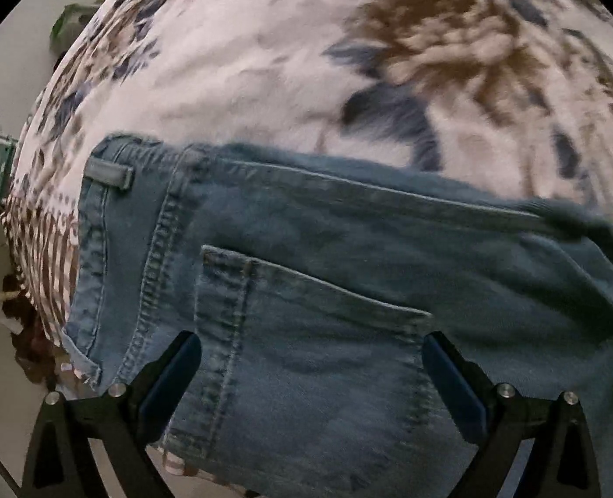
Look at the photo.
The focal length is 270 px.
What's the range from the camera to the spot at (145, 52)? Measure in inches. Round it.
8in.
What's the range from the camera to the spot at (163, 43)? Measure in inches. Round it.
8in.
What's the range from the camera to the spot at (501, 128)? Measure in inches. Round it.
5in.
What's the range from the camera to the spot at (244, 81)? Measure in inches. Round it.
7in.
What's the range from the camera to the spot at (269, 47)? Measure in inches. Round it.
6in.
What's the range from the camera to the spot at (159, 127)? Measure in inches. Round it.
7in.
